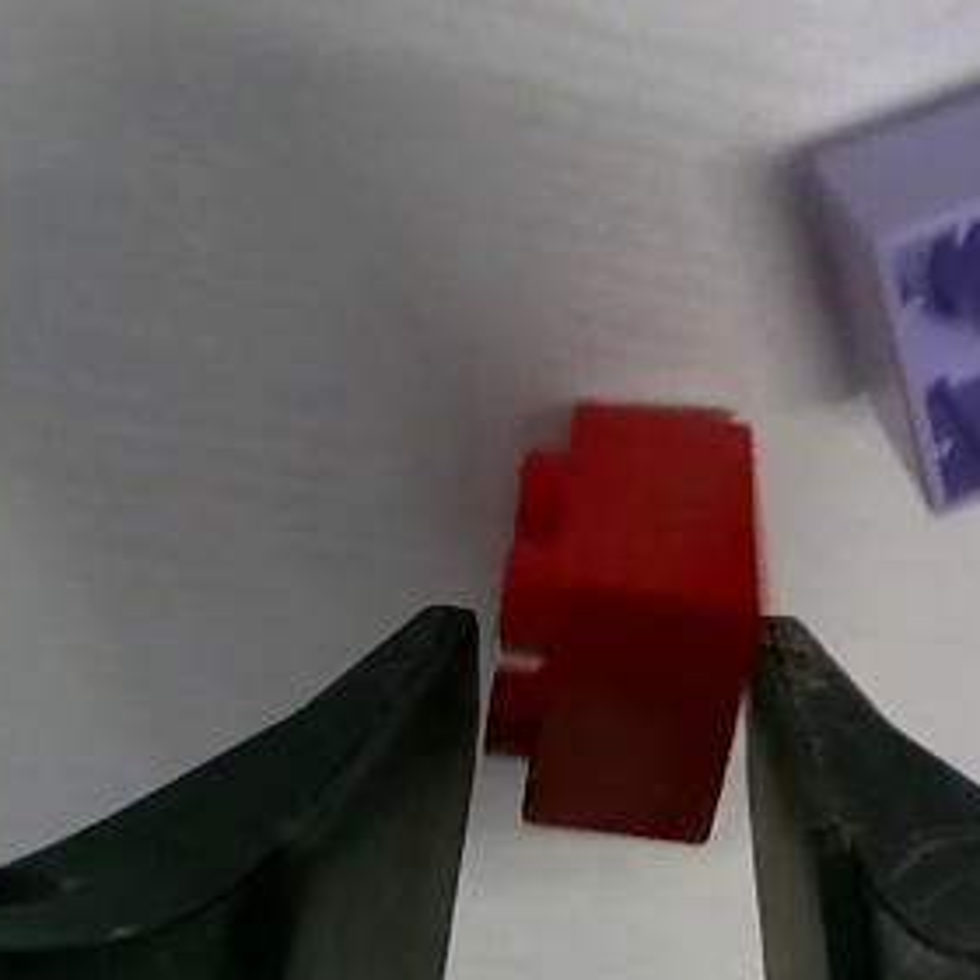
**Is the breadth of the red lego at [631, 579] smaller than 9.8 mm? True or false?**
False.

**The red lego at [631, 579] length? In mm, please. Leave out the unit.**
44

